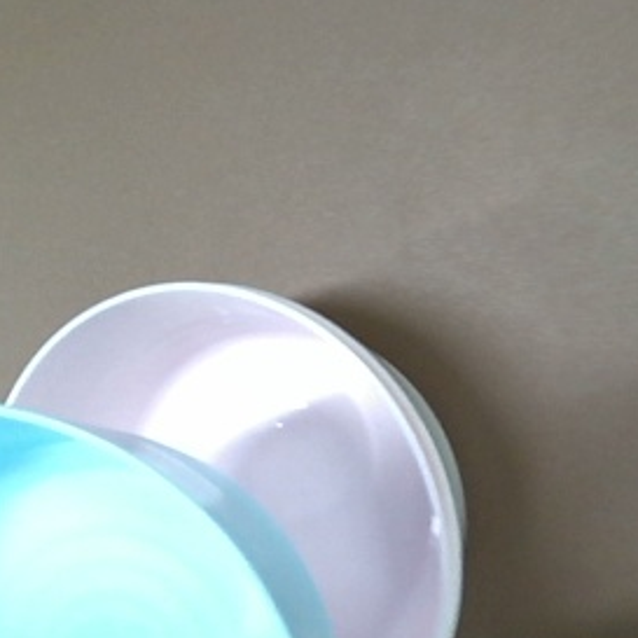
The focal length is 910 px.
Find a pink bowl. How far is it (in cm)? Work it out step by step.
Pixel: (319, 475)
Opposite edges: (108, 299), (457, 617)
Span in the image = √((457 - 108)² + (617 - 299)²) = 472 px
Real span ≈ 11.9 cm
Distance from the camera = focal length · real span / span in the image = 910 · 11.9 / 472 = 22.9 cm
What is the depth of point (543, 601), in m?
0.235
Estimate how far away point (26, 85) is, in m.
0.278
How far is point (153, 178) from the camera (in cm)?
26.6
